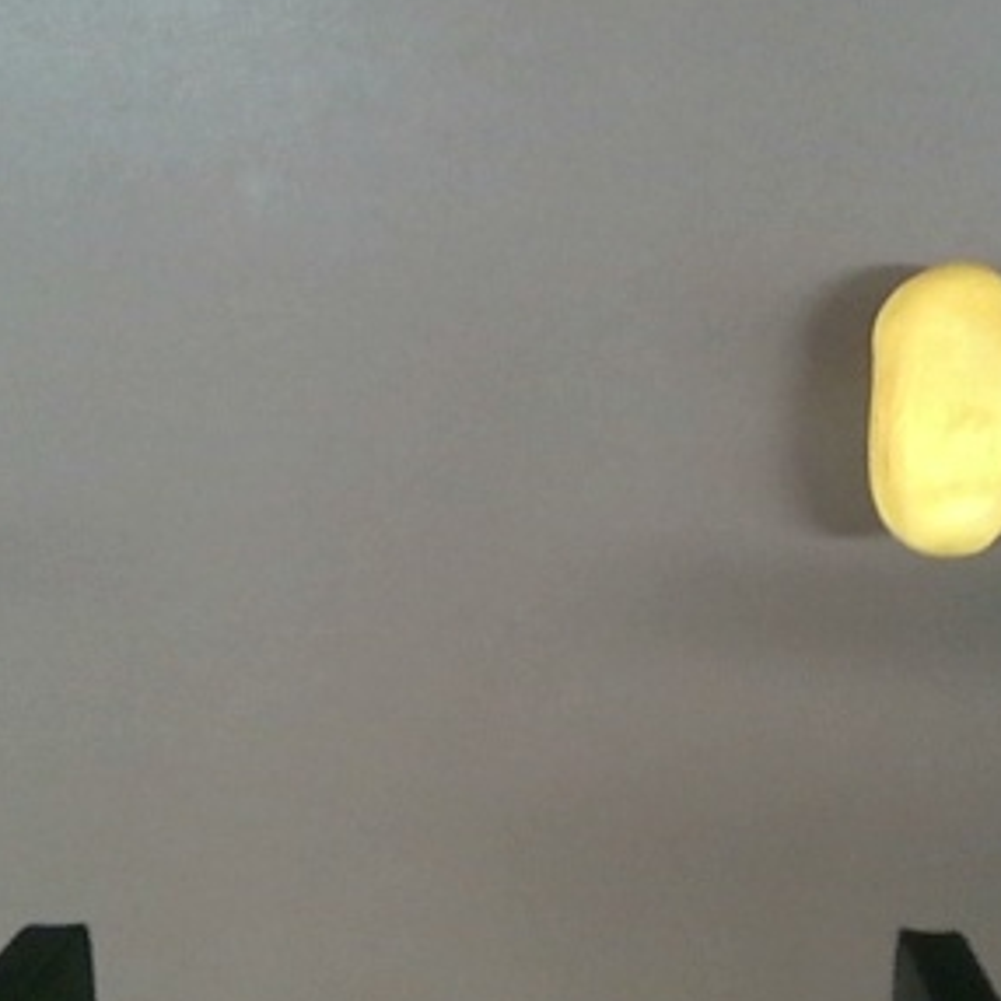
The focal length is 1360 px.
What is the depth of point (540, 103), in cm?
44.3
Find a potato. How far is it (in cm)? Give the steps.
Position in the image: (953, 414)
Opposite edges: (951, 558), (962, 265)
Apparent size = √((962 - 951)² + (558 - 265)²) = 293 px
Physical size ≈ 9.1 cm
Distance = focal length × physical size / apparent size = 1360 × 9.1 / 293 = 42.2 cm
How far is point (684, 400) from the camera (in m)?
0.47
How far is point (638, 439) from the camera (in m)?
0.47
